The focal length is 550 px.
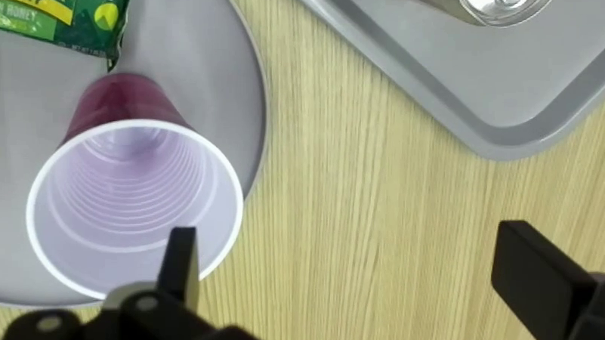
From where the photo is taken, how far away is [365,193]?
1.346 ft

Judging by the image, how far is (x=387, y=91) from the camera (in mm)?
376

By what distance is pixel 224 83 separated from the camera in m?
0.337

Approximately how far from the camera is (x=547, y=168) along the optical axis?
0.444m

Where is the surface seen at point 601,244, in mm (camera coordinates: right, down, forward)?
(252, 64, 500)

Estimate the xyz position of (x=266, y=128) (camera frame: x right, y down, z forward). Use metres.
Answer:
(-0.023, -0.026, 0.348)

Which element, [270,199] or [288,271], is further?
[288,271]

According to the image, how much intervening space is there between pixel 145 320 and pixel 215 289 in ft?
1.039

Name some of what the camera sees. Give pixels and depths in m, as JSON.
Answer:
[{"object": "round grey plate", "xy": [11, 87], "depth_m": 0.303}]

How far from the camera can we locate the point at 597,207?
47.9 centimetres

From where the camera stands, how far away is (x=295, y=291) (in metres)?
0.437

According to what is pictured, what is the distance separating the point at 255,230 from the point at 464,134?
159 millimetres

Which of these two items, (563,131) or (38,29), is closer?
(38,29)

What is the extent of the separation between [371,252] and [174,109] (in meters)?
0.221

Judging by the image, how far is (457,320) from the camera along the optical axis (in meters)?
0.502

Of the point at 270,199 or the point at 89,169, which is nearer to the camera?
the point at 89,169

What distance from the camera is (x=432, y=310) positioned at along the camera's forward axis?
1.598 ft

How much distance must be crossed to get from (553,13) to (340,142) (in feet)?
0.520
